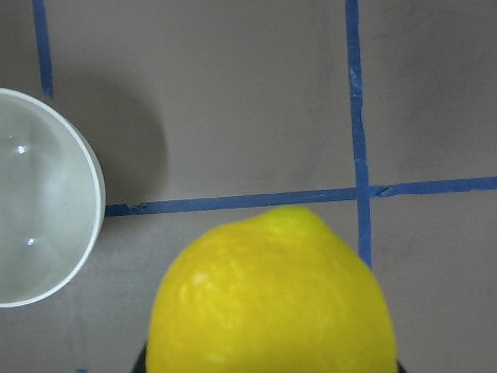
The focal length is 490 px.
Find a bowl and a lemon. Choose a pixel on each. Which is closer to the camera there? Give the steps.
Bowl: at (17, 171), depth: about 40.6 cm
Lemon: at (271, 340), depth: about 11.0 cm
Compare the depths: 11.0 < 40.6
Closer: lemon
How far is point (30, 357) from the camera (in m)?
0.426
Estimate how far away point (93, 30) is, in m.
0.387
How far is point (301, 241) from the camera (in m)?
0.126
